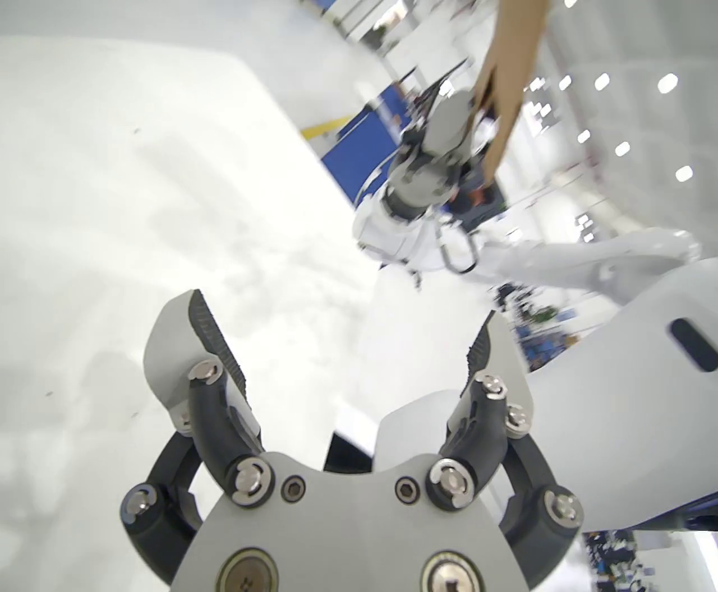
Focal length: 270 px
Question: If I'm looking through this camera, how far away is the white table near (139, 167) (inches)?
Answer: About 11.9 inches.

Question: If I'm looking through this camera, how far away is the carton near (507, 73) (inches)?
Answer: About 5.9 inches.

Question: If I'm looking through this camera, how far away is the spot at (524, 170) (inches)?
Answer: About 233.9 inches.

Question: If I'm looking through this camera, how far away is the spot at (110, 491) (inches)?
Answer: About 7.2 inches.

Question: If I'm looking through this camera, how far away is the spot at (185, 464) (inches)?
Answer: About 3.2 inches.

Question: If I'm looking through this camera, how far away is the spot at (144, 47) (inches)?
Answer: About 14.6 inches.

